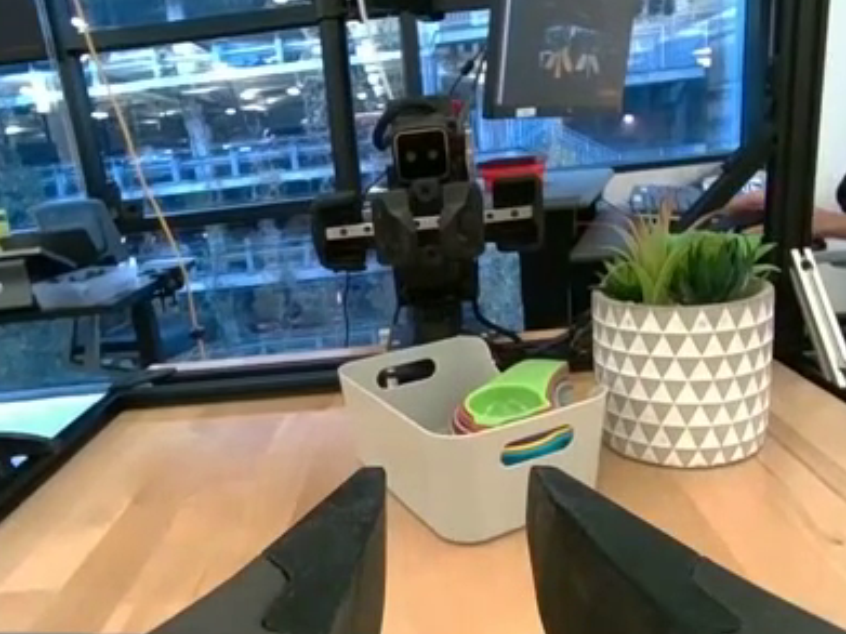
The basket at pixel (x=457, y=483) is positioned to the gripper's right.
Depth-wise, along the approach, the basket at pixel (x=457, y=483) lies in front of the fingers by 29.7 cm.
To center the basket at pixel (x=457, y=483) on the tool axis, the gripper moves 3.2 cm right and 16.3 cm down.
